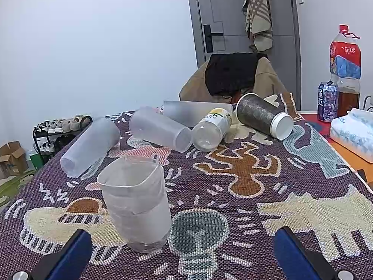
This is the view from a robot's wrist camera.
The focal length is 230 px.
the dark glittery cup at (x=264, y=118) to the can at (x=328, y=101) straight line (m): 0.240
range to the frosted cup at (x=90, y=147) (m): 0.485
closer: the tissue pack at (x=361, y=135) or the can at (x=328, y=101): tissue pack
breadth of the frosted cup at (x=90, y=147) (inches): 2.9
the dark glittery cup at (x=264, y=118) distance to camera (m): 0.489
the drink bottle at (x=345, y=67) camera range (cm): 49.4
